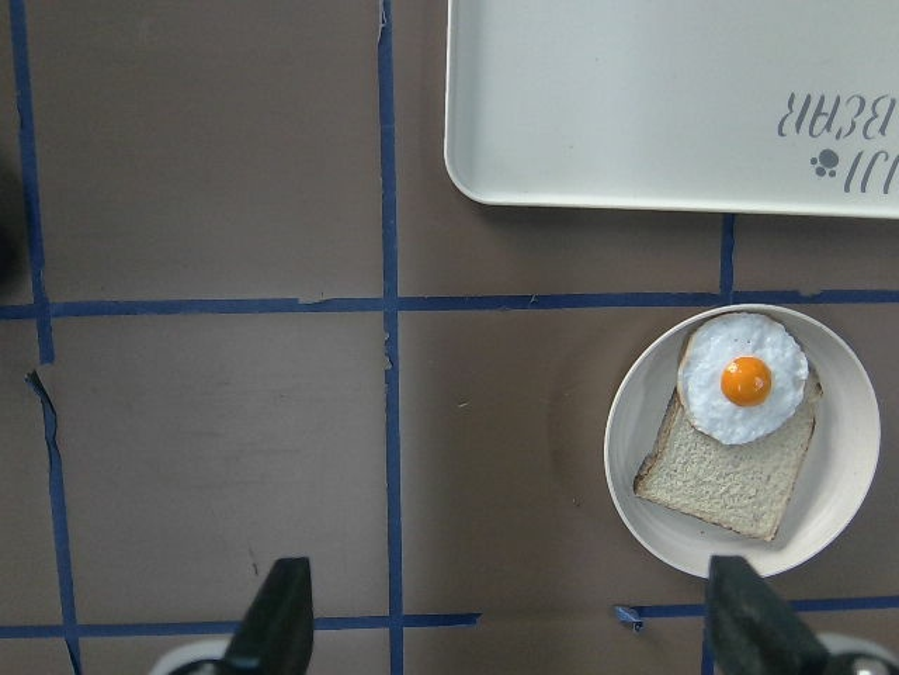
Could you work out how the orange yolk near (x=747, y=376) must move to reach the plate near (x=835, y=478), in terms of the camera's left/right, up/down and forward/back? right: 7.9cm, down: 7.7cm, forward: 3.5cm
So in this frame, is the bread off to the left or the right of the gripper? right
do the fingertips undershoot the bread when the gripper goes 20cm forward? yes
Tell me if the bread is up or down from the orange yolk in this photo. down
